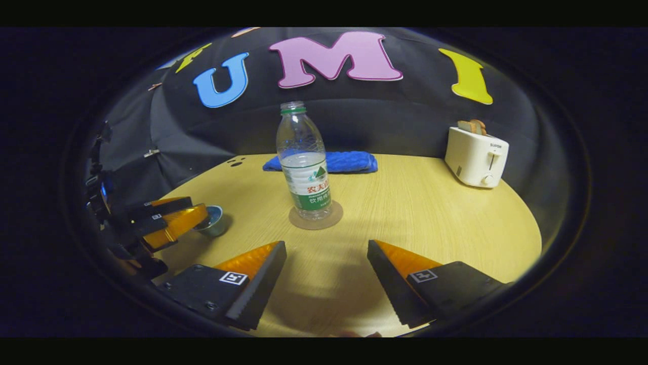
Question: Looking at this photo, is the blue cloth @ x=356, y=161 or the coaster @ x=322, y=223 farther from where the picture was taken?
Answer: The blue cloth.

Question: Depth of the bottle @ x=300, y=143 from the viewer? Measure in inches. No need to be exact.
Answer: 7 inches.

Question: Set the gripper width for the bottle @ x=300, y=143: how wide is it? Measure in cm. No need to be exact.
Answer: 6 centimetres.

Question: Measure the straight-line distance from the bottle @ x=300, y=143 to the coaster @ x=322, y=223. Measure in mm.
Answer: 150 millimetres.

